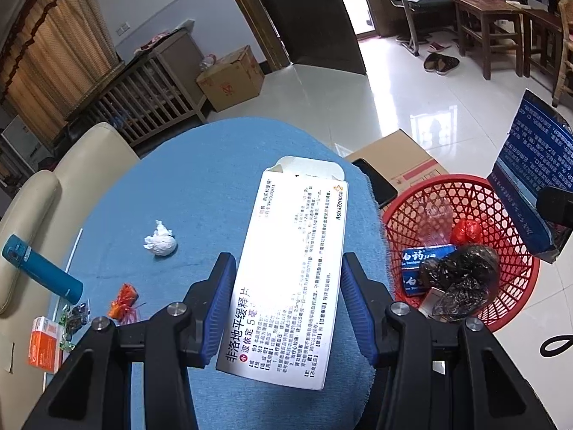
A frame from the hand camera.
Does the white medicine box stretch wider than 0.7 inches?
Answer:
Yes.
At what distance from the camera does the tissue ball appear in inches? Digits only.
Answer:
14.8
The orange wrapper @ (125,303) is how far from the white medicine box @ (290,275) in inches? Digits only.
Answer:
15.4
